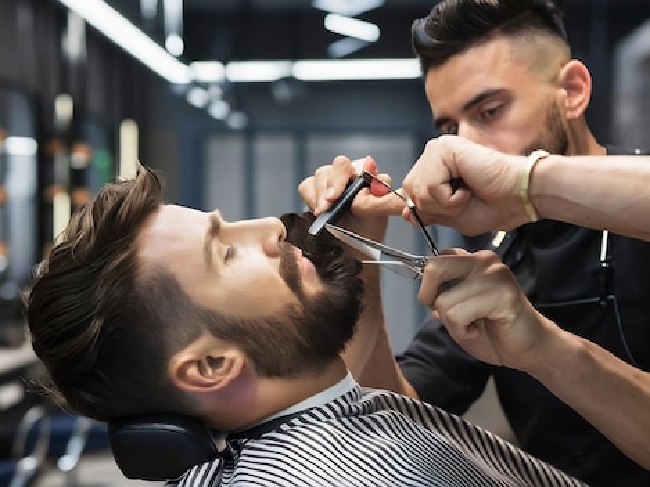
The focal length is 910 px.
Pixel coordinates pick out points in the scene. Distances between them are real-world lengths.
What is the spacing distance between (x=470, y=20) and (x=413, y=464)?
88 centimetres

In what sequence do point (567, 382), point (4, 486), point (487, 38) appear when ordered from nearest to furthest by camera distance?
point (567, 382)
point (487, 38)
point (4, 486)

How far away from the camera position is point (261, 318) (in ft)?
4.59

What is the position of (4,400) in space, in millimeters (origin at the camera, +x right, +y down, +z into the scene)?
(-1701, 836, 4895)

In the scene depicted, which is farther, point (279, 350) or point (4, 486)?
point (4, 486)

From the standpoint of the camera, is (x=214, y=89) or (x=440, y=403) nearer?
(x=440, y=403)

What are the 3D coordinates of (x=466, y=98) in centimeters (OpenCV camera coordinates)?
(27, -28, 175)

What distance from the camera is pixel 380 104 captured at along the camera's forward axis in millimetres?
5252

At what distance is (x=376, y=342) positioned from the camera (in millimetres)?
1712

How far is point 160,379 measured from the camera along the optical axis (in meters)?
1.40

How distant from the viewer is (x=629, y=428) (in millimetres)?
1366

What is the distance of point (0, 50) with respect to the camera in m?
5.61

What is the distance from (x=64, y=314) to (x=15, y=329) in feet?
14.5

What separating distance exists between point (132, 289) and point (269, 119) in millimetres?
4267

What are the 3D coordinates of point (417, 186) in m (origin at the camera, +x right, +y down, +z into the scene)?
(0.13, -0.08, 1.28)

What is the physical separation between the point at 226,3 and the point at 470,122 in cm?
356

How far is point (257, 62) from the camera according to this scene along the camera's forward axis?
17.7 feet

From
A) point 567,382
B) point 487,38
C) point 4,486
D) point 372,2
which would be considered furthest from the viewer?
point 372,2

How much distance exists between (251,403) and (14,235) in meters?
4.94

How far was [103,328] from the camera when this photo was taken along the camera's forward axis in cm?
137

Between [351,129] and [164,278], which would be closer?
[164,278]

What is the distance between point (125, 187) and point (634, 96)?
3.93 m

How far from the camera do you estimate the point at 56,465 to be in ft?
17.6
